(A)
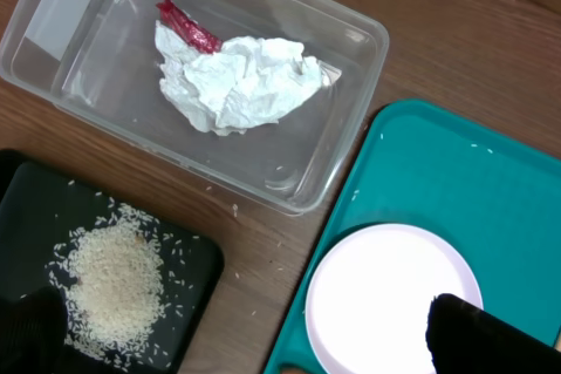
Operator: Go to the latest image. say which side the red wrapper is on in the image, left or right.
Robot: left
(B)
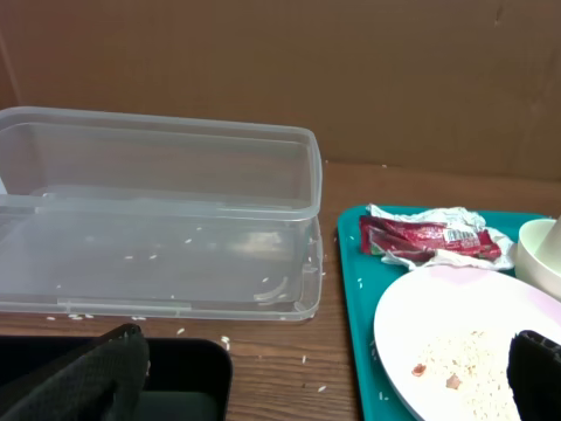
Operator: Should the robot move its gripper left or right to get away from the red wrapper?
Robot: left
